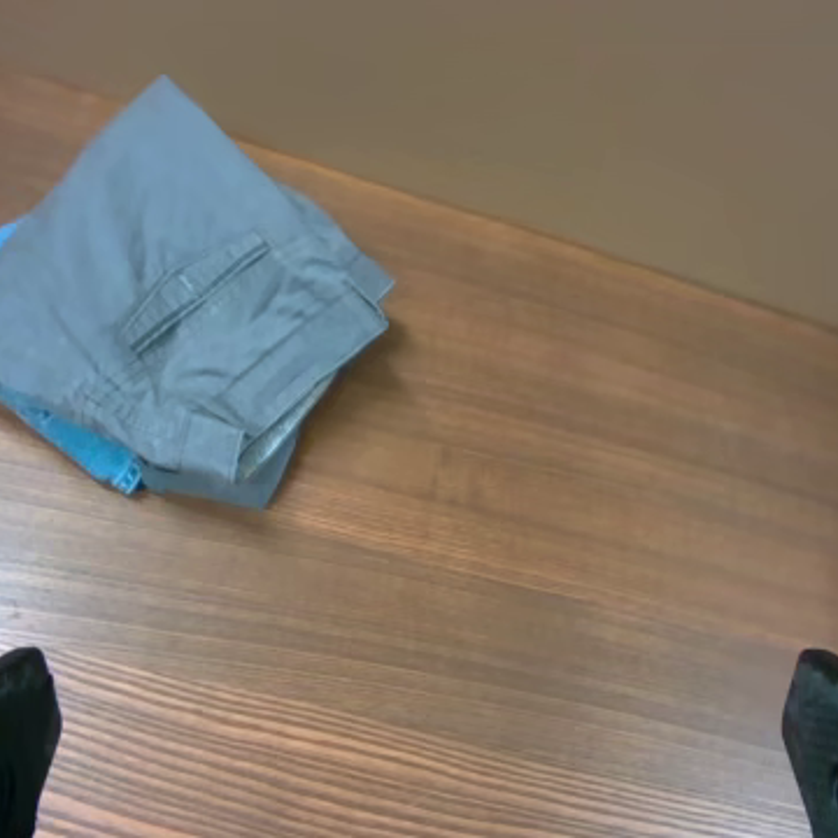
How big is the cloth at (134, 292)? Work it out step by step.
Physical span: about 23.0 cm
Edge pixels: (38, 204), (287, 432)
Span in the image = sqrt((287 - 38)^2 + (432 - 204)^2) = 338 px
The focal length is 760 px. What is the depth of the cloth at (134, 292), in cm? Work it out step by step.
Depth = focal length * physical span / span in the image = 760 * 23.0 / 338 = 51.7 cm
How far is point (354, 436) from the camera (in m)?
0.609
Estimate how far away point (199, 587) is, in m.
0.518
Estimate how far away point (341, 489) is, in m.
0.583
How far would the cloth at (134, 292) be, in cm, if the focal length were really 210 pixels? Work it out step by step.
Depth = focal length * physical span / span in the image = 210 * 23.0 / 338 = 14.3 cm
